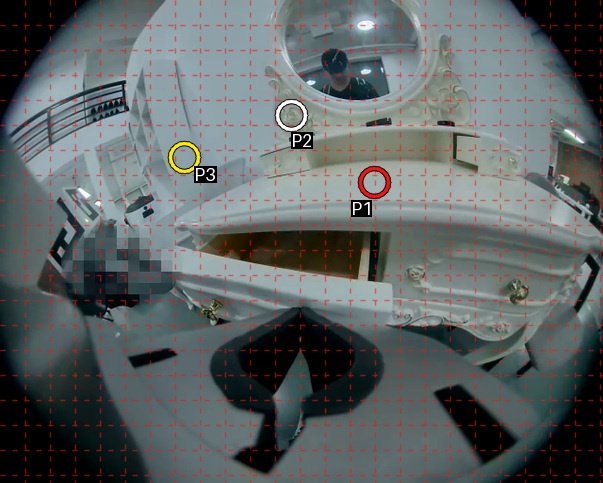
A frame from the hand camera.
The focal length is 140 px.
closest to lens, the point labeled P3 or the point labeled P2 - the point labeled P2
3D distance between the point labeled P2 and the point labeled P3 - 81.3 centimetres
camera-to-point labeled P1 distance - 16.7 centimetres
